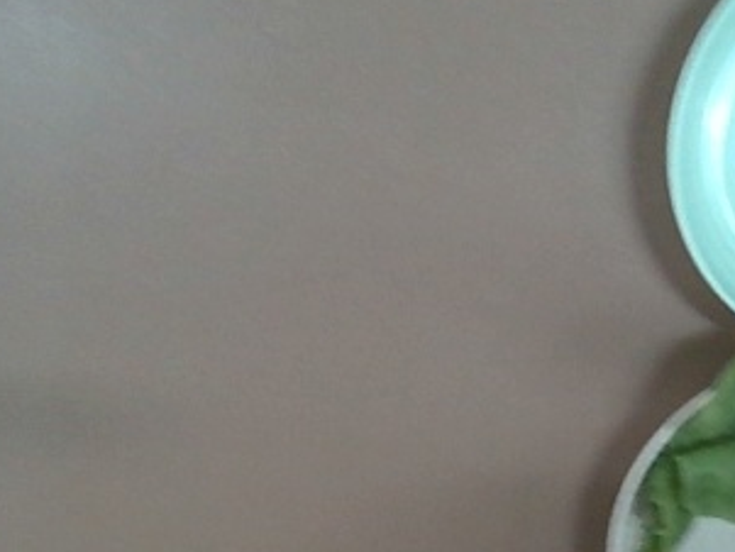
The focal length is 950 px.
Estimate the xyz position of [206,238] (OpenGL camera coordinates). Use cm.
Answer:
(-7.6, 1.6, -46.5)

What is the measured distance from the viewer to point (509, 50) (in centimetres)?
45.1

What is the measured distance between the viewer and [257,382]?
1.552 ft

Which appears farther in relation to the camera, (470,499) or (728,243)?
(470,499)

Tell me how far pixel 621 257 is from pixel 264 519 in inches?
8.78

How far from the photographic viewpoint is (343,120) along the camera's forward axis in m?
0.457

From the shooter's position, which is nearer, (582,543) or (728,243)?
(728,243)

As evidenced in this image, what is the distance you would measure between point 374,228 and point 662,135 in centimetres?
14.4

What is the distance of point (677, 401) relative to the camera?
46.7 cm

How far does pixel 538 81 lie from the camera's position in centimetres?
45.2

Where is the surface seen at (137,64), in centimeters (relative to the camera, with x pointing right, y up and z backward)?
(-10.3, 9.4, -45.7)

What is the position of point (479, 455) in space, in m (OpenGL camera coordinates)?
(0.057, -0.092, -0.473)

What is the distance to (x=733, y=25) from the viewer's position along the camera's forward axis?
0.428 meters

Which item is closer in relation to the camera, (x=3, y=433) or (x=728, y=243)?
(x=728, y=243)

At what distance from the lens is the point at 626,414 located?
46.8cm

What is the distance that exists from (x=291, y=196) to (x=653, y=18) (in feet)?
0.613

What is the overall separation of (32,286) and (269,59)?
0.157 meters

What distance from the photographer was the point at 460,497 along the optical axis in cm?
47.6

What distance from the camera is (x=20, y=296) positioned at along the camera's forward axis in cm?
47.2

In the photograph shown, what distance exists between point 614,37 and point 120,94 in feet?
0.750

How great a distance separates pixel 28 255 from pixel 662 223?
1.001 feet
